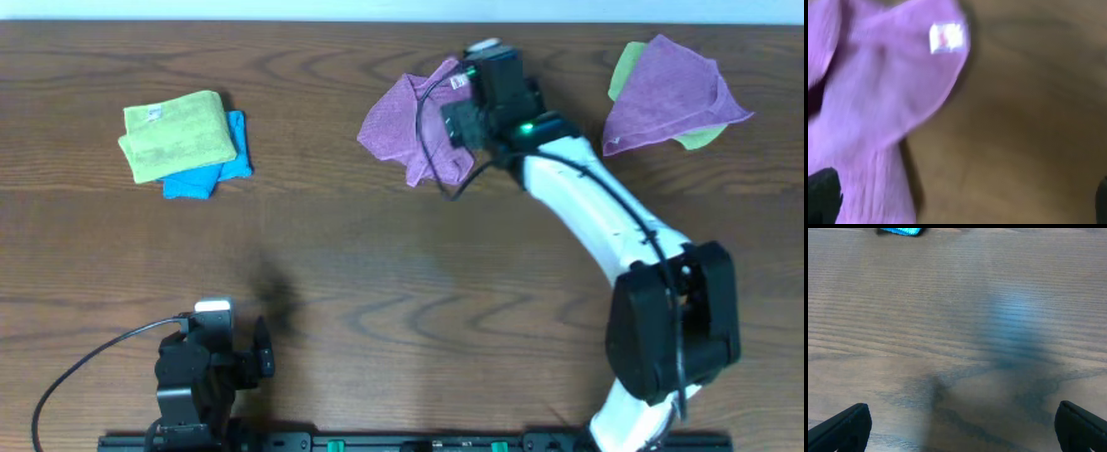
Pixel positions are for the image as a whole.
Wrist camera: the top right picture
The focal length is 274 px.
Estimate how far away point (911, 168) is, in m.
0.230
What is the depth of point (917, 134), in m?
0.238
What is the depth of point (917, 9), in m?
0.267
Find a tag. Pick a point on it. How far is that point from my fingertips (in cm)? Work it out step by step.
Where the fingertips would meet: at (966, 194), depth ≈ 9.5 cm
Tag: at (947, 36), depth ≈ 26.8 cm
Ahead = object depth - fingertip depth = 26.8 - 9.5 = 17.3 cm
Right of the fingertips ≈ -1.9 cm
Down from the fingertips ≈ -9.1 cm
Distance = √(ahead² + right² + down²) = √(17.3² + (-1.9)² + (-9.1)²) = 19.6 cm
